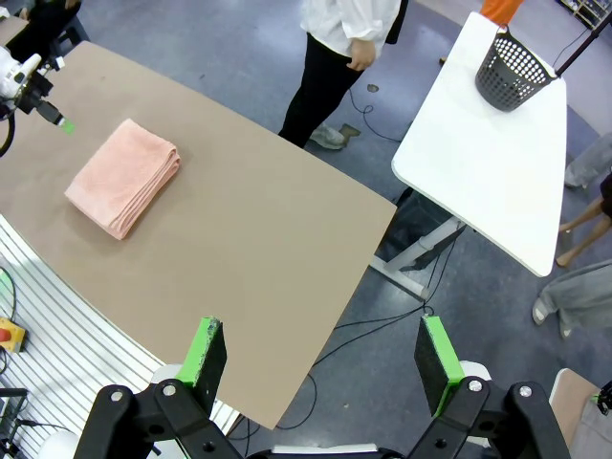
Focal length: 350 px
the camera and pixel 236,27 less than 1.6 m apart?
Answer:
No
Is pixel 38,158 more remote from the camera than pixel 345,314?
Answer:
No
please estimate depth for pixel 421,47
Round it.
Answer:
About 2.4 m
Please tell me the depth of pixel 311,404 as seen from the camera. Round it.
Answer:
About 1.5 m
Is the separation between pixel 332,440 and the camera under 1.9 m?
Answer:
Yes
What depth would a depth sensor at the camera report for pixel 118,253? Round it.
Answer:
About 0.7 m
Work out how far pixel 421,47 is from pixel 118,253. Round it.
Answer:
About 2.6 m
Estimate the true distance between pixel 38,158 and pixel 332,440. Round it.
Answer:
About 1.6 m
